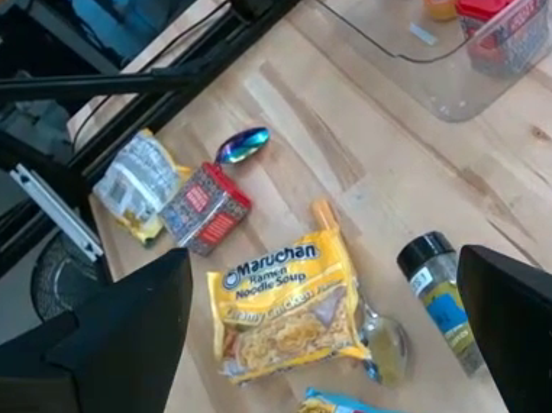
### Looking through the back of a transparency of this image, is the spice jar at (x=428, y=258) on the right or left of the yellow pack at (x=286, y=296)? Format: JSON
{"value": "left"}

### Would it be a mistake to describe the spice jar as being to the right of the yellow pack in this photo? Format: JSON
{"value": "no"}

